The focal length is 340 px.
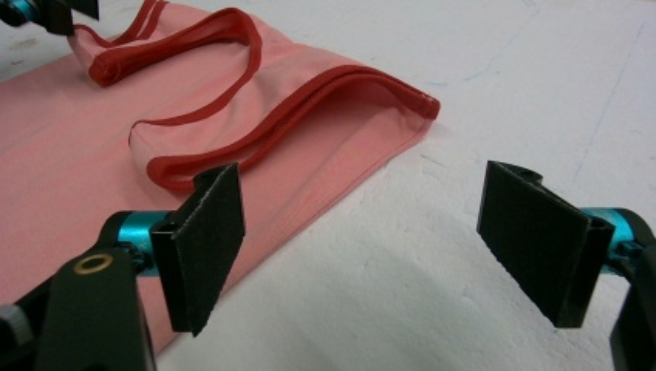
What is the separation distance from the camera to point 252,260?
5.46 inches

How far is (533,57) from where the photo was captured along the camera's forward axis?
227 millimetres

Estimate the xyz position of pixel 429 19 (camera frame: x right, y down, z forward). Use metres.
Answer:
(0.088, -0.143, 0.289)

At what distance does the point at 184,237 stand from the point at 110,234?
0.019 metres

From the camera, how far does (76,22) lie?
39.6 centimetres

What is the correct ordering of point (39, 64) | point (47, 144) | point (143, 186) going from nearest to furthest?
point (143, 186) → point (47, 144) → point (39, 64)

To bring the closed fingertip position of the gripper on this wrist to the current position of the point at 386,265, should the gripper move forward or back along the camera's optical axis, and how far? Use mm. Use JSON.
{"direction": "forward", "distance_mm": 20}

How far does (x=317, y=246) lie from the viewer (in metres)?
0.142

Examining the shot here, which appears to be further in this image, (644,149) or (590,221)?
(644,149)

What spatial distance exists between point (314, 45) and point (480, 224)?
222 millimetres

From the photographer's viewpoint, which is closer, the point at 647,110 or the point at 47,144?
the point at 647,110

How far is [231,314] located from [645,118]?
0.734 ft

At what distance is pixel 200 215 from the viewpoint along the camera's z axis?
2.94 inches

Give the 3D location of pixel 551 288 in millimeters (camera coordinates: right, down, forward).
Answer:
(49, 23, 73)

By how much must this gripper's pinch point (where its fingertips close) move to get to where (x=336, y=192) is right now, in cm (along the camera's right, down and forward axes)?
(-0.5, -0.3, 4.7)

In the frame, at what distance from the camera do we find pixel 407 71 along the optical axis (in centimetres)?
23.2

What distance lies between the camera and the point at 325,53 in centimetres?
20.1

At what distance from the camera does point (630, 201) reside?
0.458 feet

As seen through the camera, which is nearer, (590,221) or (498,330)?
(590,221)

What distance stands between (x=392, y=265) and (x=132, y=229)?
92mm

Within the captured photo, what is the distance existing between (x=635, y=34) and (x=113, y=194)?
35.0 cm

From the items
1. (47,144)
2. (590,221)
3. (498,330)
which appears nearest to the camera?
(590,221)

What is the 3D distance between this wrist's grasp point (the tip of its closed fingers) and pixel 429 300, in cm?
4.5

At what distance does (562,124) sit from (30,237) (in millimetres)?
275

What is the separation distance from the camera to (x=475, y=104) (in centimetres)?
19.8

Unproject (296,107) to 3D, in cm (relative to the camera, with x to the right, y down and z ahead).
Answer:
(-1.6, -4.1, 17.6)

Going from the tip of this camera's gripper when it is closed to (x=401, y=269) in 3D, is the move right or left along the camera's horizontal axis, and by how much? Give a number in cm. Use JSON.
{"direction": "right", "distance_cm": 2.0}
